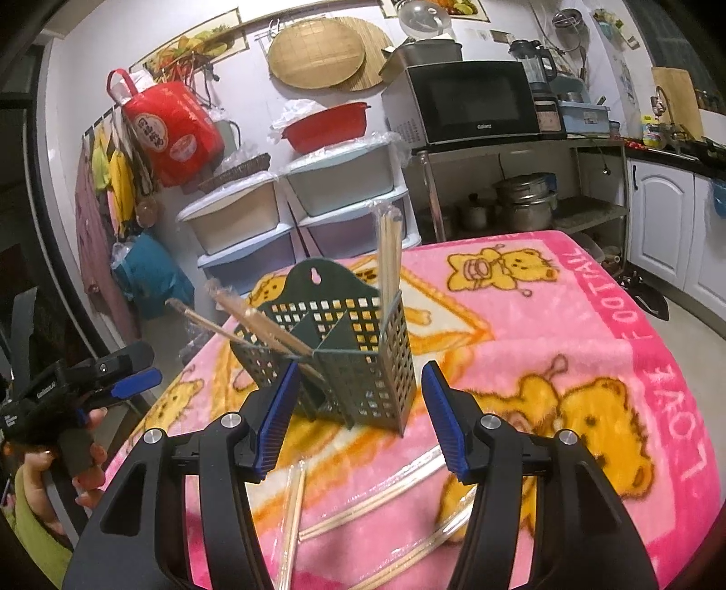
Q: Along the viewing direction, how far away is point x=437, y=524 in m?
A: 0.159
Q: How far away does point x=300, y=516 sit from the point where this was shot in m?
A: 0.191
Q: Farther one, point x=223, y=299 or point x=363, y=253?
A: point x=363, y=253
Q: Tell me which of point x=419, y=352 and point x=445, y=432 sits nearer to the lens.
A: point x=445, y=432
Q: Check whether the distance from the camera to point x=551, y=137 exceeds 0.43 metres. Write 1 for yes and 0 for no.
A: 1
